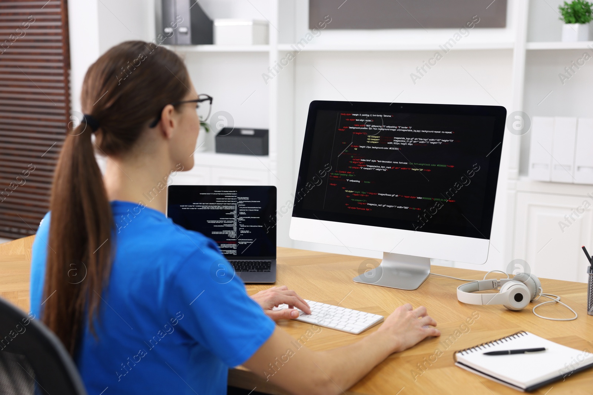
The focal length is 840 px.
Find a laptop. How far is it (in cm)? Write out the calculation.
Location: (232, 223)
Edges: (170, 185), (274, 255)
Size in pixels = sqrt((274 - 170)**2 + (255 - 185)**2) = 125 px
True size ~ 35.3 cm
Distance = focal length * true size / size in pixels = 840 * 35.3 / 125 = 237.2 cm
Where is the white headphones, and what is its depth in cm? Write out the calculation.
Location: (507, 293)
Edges: (457, 294), (541, 289)
Size in pixels = sqrt((541 - 457)**2 + (294 - 289)**2) = 84 px
True size ~ 21.3 cm
Distance = focal length * true size / size in pixels = 840 * 21.3 / 84 = 213.0 cm
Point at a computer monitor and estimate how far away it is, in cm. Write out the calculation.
Location: (400, 184)
Edges: (296, 186), (496, 180)
Size in pixels = sqrt((496 - 296)**2 + (186 - 180)**2) = 200 px
True size ~ 54.0 cm
Distance = focal length * true size / size in pixels = 840 * 54.0 / 200 = 226.8 cm
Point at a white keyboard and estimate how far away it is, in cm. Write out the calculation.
Location: (337, 317)
Edges: (273, 308), (381, 321)
Size in pixels = sqrt((381 - 273)**2 + (321 - 308)**2) = 109 px
True size ~ 26.3 cm
Distance = focal length * true size / size in pixels = 840 * 26.3 / 109 = 202.7 cm
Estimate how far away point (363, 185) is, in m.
2.298
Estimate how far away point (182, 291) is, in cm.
159.9
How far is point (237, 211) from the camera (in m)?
2.346
